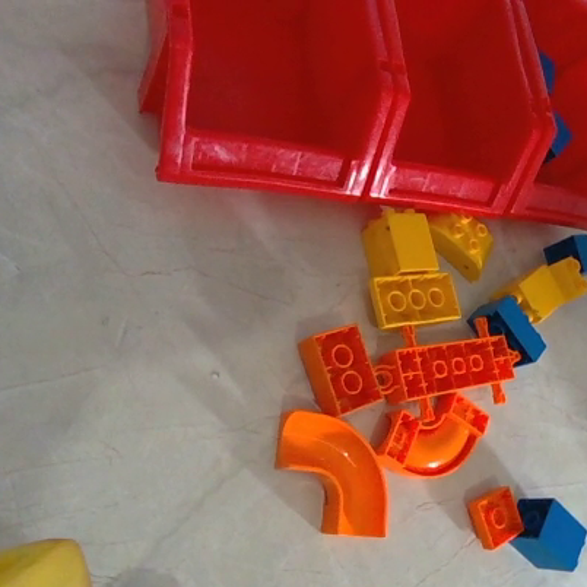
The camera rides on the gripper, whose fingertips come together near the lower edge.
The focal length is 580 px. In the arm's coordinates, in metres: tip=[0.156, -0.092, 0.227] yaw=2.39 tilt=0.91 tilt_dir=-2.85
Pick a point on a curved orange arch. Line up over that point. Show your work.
Curved orange arch: at (323, 446)
Where the gripper would land: (121, 542)
Gap right in the image ≈ 0.098 m
Gap up in the image ≈ 0.049 m
Image right, in the arm's axes = (cos(yaw), sin(yaw)) = (cos(2.39), sin(2.39)) = (-0.731, 0.683)
Image up, in the arm's axes = (-sin(yaw), cos(yaw)) = (-0.683, -0.731)
Move = gap right × image right + gap up × image up = 0.098 × (-0.731, 0.683) + 0.049 × (-0.683, -0.731) = (-0.105, 0.031) m
New position = tip + move = (0.156, -0.092) + (-0.105, 0.031) = (0.051, -0.061) m
Distance to move = √((-0.105)² + 0.031²) = 0.109 m
Lined up before moving (within 0.02 m)? 0.109 ≥ 0.02, so no
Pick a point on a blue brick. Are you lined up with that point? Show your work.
Blue brick: at (554, 539)
Where the gripper would land: (121, 542)
Gap right in the image ≈ 0.259 m
Gap up in the image ≈ -0.003 m
Image right, in the arm's axes = (cos(yaw), sin(yaw)) = (cos(2.39), sin(2.39)) = (-0.731, 0.683)
Image up, in the arm's axes = (-sin(yaw), cos(yaw)) = (-0.683, -0.731)
Move = gap right × image right + gap up × image up = 0.259 × (-0.731, 0.683) + (-0.003) × (-0.683, -0.731) = (-0.187, 0.179) m
New position = tip + move = (0.156, -0.092) + (-0.187, 0.179) = (-0.031, 0.087) m
Distance to move = √((-0.187)² + 0.179²) = 0.259 m
Lined up (within 0.02 m)? 0.259 ≥ 0.02, so no
